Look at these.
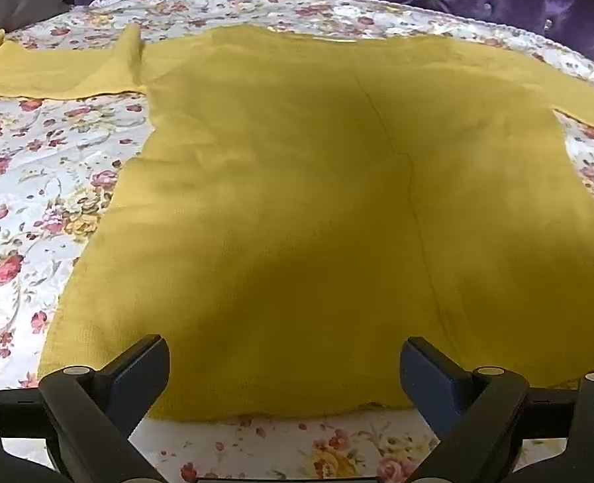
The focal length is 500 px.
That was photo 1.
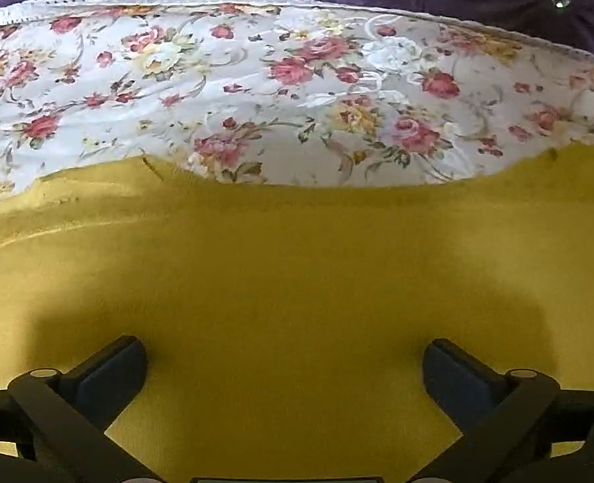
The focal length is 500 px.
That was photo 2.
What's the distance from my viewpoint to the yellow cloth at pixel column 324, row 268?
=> 17.8 centimetres.
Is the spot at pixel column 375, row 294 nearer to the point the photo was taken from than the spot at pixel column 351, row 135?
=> Yes.
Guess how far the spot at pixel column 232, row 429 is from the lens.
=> 14.1 centimetres.
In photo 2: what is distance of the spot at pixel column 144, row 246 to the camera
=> 18.3 centimetres.
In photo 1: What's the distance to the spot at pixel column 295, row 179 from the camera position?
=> 34.5 centimetres.
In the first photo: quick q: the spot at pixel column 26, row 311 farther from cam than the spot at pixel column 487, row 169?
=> No.
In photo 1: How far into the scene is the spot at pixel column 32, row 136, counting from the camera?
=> 38.3 centimetres.
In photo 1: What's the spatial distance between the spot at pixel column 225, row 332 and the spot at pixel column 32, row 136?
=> 27.6 centimetres.
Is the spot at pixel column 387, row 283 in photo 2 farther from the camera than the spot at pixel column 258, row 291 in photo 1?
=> No.
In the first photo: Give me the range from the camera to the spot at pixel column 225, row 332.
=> 24.6 centimetres.
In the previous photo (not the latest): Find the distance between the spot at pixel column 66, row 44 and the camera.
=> 55.0 centimetres.
